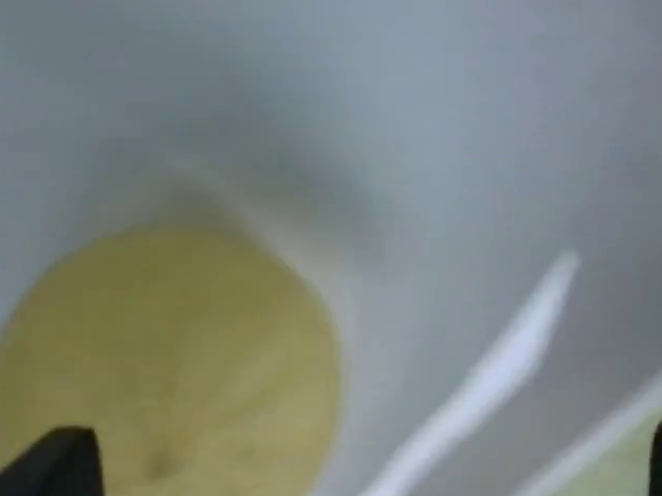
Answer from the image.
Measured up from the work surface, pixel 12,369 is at 27 millimetres.
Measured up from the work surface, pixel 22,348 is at 25 millimetres.
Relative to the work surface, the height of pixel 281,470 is 30 millimetres.
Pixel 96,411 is 37 millimetres above the work surface.
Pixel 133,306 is 24 millimetres above the work surface.
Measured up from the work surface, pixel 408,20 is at 0 millimetres.
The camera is 151 millimetres above the work surface.
